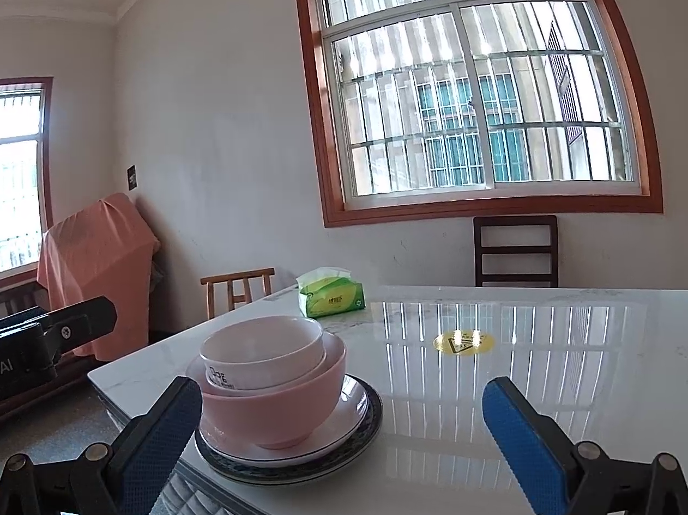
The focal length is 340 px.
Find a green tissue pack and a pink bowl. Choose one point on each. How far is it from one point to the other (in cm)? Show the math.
Green tissue pack: pixel (326, 292), depth ≈ 72.2 cm
Pink bowl: pixel (278, 420), depth ≈ 23.3 cm
Difference across the image ≈ 8.4 cm
Depth difference = 72.2 − 23.3 = 48.9 cm
Total distance = √(difference across the image² + depth difference²) = √(8.4² + 48.9²) = 49.6 cm
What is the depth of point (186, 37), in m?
1.78
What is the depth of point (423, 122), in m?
1.44
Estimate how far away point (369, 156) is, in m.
1.61
